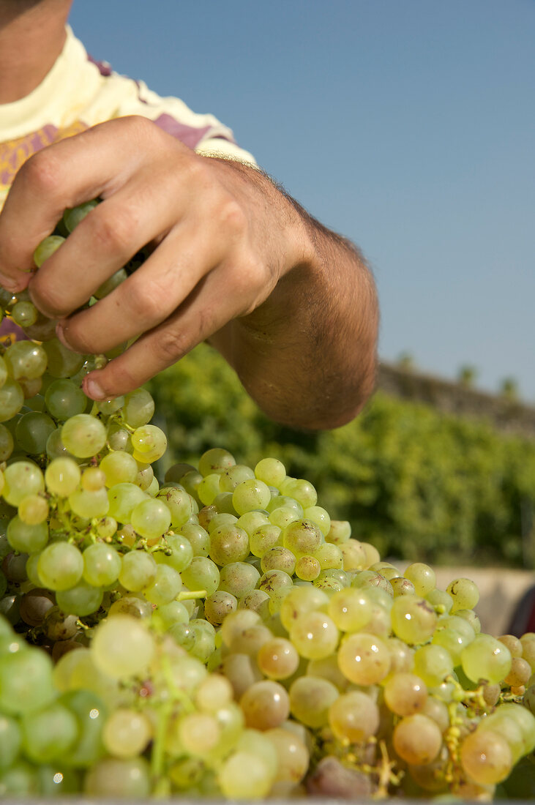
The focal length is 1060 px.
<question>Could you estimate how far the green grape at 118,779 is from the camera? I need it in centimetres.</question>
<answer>24.2 cm.</answer>
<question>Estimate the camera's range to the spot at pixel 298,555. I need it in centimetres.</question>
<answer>32.1 cm.</answer>
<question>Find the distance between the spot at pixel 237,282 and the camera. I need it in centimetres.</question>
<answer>33.8 cm.</answer>
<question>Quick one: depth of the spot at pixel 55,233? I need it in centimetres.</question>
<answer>31.8 cm.</answer>
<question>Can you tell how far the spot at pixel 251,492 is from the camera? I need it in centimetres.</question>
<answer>33.3 cm.</answer>
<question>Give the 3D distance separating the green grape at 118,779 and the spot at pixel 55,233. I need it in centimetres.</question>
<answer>15.9 cm.</answer>
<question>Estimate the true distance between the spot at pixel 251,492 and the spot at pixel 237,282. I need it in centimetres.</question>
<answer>6.7 cm.</answer>
